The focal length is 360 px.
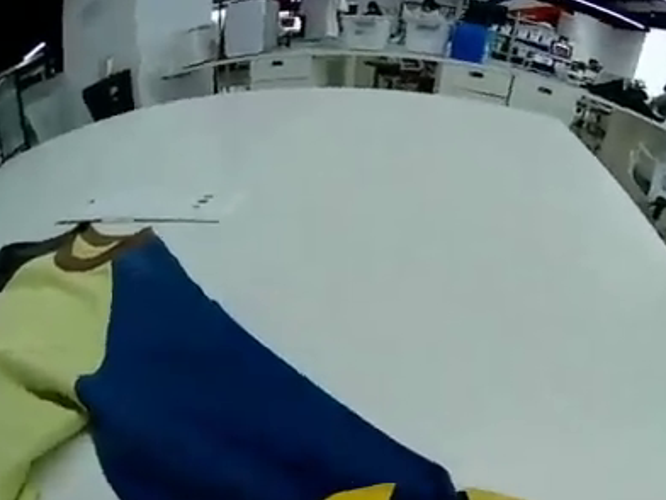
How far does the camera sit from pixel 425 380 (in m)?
0.168

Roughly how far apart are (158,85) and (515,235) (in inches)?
112.80

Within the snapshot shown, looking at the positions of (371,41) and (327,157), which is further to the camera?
(371,41)

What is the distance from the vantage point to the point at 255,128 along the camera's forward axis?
1.794 ft

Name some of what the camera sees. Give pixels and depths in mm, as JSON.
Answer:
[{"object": "blue panel", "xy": [253, 446], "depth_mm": 142}, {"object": "faint marked strip", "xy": [143, 204], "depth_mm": 363}, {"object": "white table", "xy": [423, 208], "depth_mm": 309}, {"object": "garment", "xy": [118, 378], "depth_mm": 177}]

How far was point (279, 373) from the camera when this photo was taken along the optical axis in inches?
6.89

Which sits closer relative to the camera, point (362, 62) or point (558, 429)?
point (558, 429)

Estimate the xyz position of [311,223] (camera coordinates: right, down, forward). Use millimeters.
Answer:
(-18, -22, 296)

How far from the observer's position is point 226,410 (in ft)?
0.521

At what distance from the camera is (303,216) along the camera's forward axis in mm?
305

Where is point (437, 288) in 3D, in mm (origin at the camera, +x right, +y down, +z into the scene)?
(68, 24, 224)

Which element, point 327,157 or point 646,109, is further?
point 646,109

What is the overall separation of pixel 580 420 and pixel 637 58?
20.980 ft

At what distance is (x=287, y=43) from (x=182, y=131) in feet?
7.870

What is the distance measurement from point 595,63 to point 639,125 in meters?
3.568

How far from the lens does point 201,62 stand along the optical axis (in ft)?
7.071

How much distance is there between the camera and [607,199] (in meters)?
0.346

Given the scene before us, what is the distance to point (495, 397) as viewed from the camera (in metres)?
0.155
